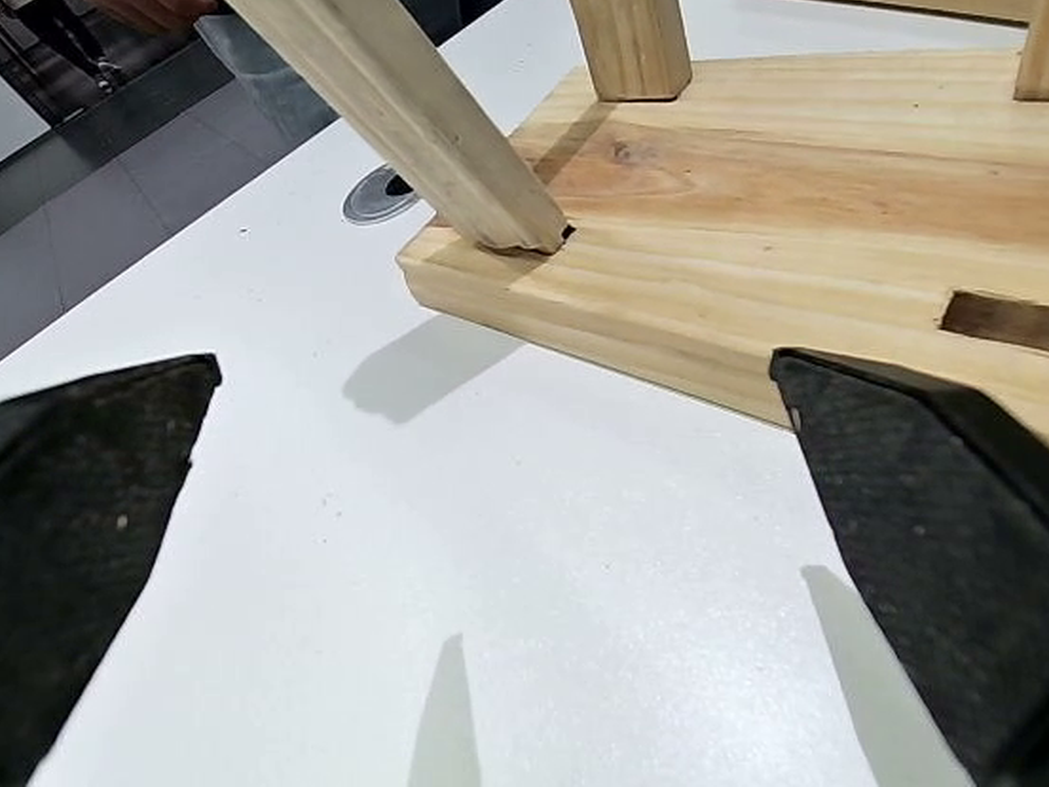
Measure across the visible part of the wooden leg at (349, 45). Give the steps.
Real size: about 3.3 cm
Edges: (311, 83), (395, 0)
Size in the image = sqrt((395 - 311)^2 + (83 - 0)^2) = 118 px
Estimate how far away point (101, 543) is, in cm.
7.0
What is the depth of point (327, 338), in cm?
25.3
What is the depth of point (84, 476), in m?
0.067
